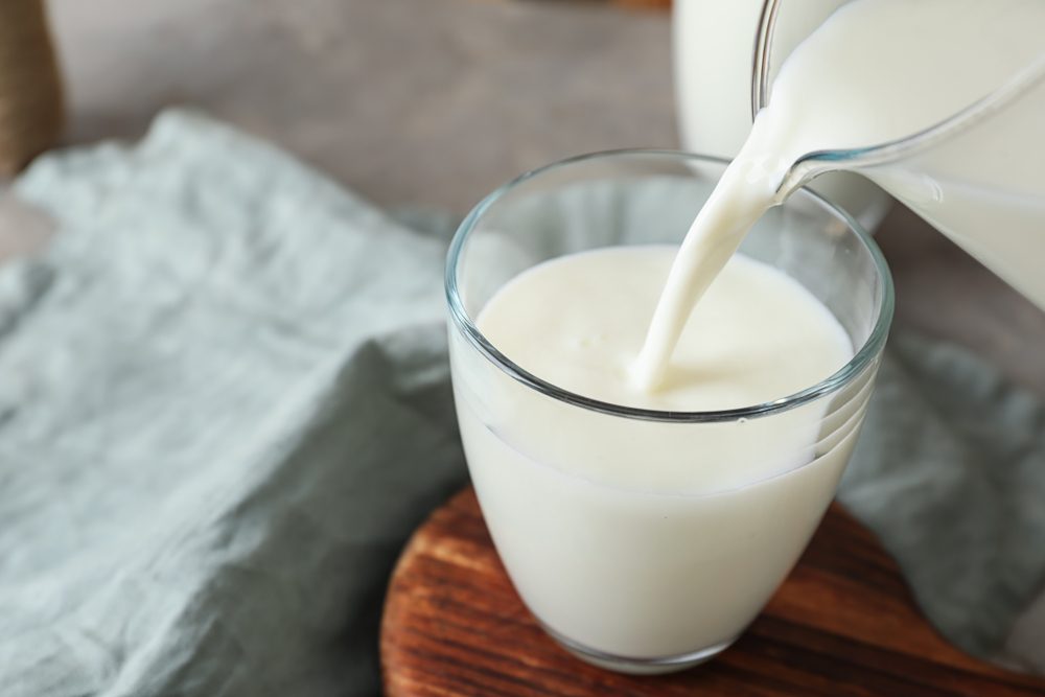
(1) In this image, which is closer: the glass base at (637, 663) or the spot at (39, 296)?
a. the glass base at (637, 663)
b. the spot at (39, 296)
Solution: a
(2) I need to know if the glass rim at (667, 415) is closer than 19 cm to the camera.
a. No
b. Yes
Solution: a
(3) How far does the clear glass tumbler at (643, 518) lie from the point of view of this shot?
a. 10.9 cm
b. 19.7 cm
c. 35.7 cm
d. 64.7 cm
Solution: c
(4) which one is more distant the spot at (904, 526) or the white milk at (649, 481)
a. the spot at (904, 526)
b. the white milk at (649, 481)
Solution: a
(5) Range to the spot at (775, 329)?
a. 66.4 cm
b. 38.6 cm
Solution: b
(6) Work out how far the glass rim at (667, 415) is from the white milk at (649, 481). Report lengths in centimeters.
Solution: 1.9 cm.
